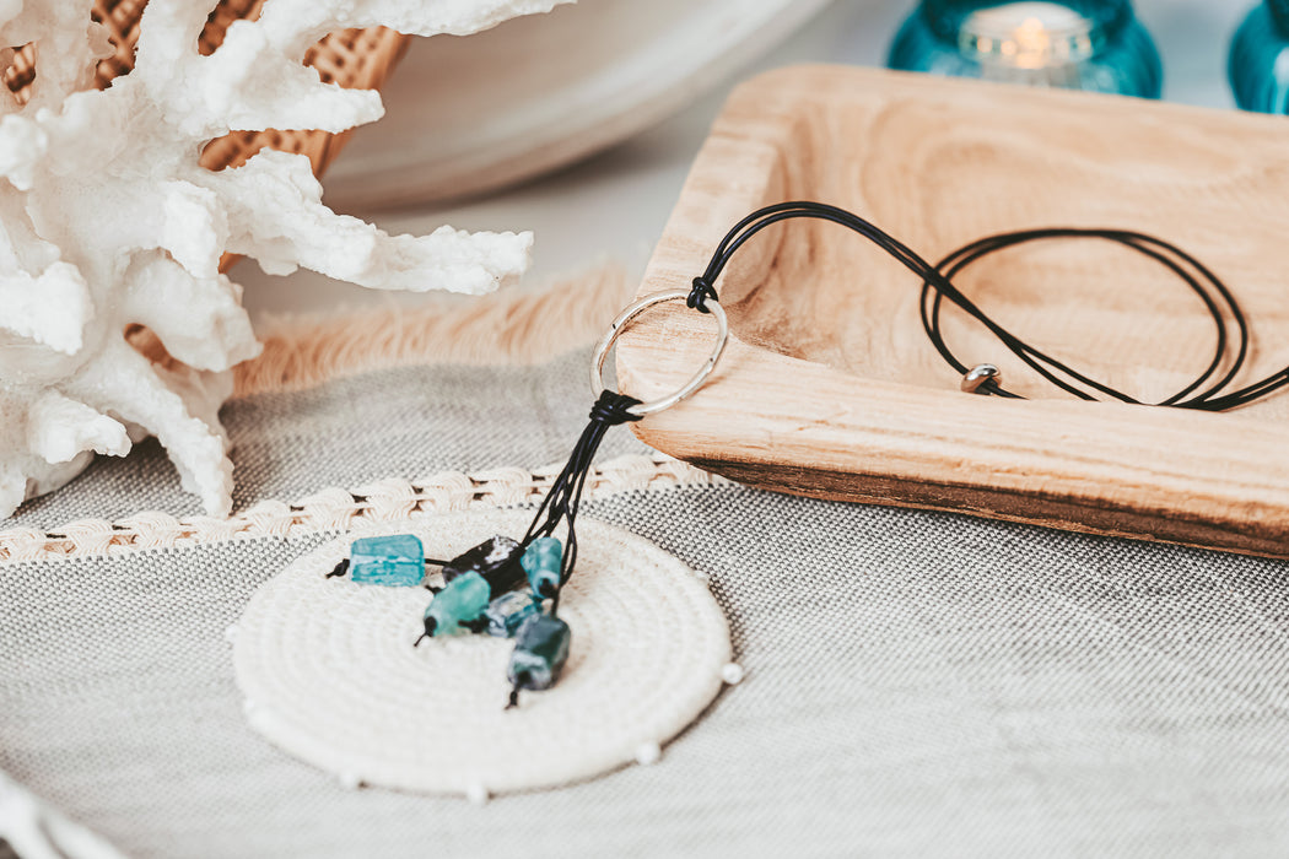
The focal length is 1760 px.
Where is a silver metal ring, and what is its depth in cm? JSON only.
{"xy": [630, 315], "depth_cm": 40.2}
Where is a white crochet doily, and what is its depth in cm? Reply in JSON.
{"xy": [459, 684], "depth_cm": 35.8}
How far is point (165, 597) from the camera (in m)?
0.392
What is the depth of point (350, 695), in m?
0.355
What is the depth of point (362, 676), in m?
0.359
